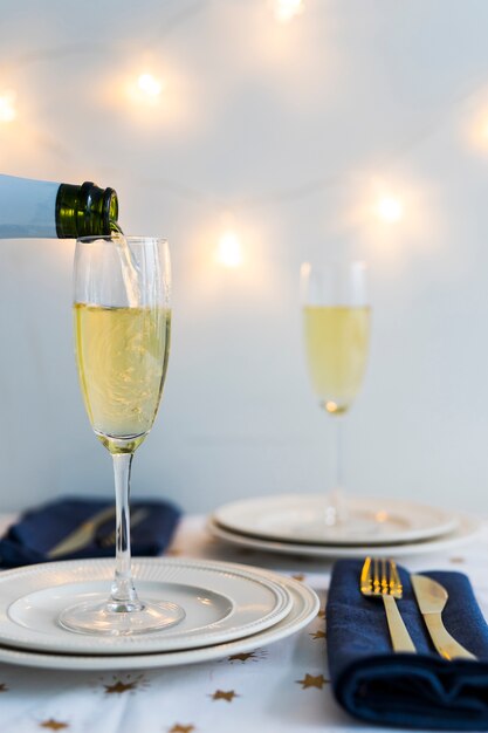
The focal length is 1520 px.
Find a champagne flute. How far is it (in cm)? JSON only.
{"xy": [122, 398], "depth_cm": 93.6}
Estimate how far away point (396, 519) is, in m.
1.272
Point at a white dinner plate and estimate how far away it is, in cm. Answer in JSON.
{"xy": [357, 550], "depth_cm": 113.6}
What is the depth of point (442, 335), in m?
1.419
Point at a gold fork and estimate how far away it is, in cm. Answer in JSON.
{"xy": [389, 593], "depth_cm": 96.8}
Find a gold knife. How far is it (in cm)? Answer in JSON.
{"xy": [434, 617], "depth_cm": 92.0}
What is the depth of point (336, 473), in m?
1.439
